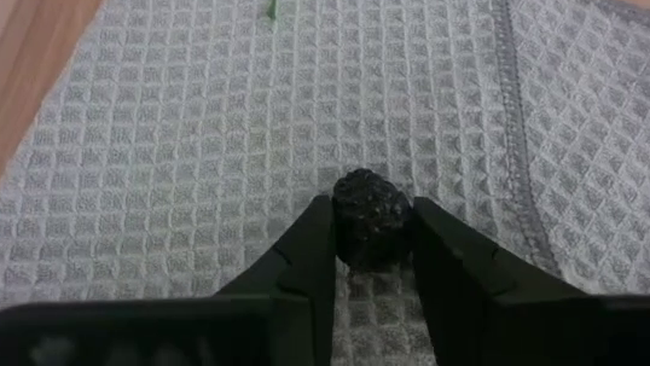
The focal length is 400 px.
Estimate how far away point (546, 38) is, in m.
0.13
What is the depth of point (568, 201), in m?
0.11
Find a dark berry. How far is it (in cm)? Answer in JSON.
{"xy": [372, 208], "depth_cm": 9.8}
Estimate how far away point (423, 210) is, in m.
0.10
